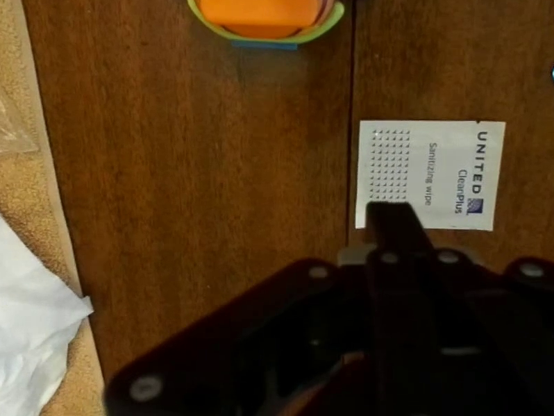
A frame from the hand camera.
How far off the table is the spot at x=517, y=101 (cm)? around 0.0 centimeters
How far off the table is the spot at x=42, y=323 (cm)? around 3.8 centimeters
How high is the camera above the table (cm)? around 27.8 centimeters
